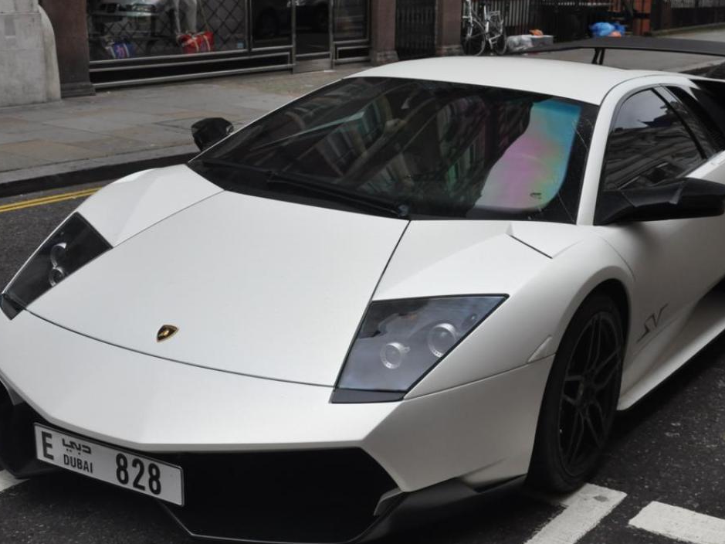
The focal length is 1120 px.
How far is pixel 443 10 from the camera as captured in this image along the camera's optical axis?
63.6 feet

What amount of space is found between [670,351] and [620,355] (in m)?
0.67

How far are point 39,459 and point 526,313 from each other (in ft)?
4.89

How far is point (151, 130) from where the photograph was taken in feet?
37.7

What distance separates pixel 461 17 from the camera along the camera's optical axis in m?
20.2

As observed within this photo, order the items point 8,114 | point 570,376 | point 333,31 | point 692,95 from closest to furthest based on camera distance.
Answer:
point 570,376
point 692,95
point 8,114
point 333,31

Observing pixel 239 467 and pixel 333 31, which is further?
pixel 333 31

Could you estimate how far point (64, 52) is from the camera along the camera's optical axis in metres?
13.3

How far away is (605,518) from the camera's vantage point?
3531 millimetres

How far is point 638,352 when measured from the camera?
161 inches

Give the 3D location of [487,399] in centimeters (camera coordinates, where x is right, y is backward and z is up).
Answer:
(35, -315, -36)

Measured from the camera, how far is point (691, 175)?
15.1 ft

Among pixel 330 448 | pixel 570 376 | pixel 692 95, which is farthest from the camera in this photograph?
pixel 692 95

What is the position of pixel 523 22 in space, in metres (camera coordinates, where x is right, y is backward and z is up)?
(3.36, -23.27, 5.23)

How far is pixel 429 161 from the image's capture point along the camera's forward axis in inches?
157

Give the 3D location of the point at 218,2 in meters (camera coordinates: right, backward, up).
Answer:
(-2.03, -15.80, 3.80)

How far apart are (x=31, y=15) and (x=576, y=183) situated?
33.0 ft

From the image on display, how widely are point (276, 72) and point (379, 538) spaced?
1422 centimetres

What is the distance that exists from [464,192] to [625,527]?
1220mm

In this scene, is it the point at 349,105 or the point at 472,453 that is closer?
the point at 472,453

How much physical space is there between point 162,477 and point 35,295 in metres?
0.96

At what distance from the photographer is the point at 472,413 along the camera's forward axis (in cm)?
312

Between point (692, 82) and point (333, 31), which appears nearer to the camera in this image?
point (692, 82)
